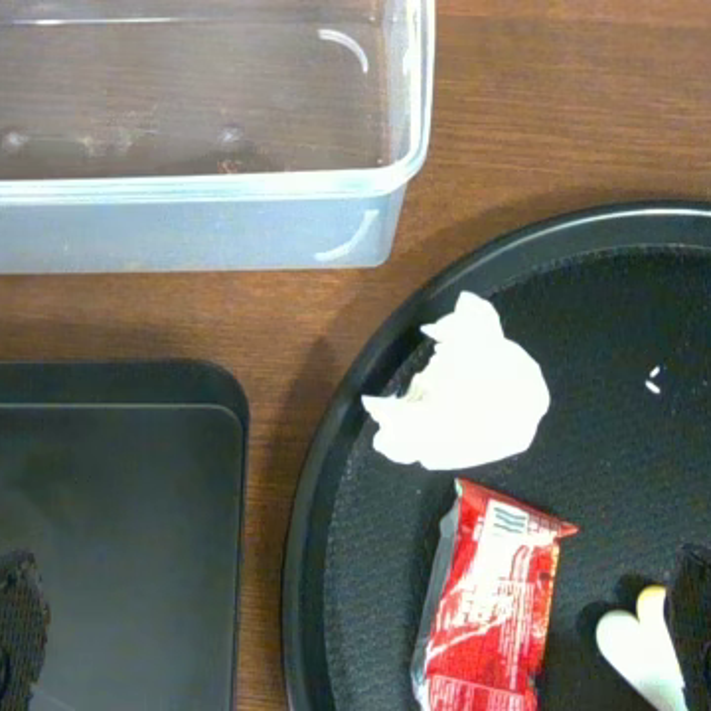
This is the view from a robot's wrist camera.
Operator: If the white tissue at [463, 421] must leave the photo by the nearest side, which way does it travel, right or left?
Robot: right
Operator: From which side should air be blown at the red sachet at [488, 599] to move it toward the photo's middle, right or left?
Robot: right
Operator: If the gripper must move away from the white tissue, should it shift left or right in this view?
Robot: left
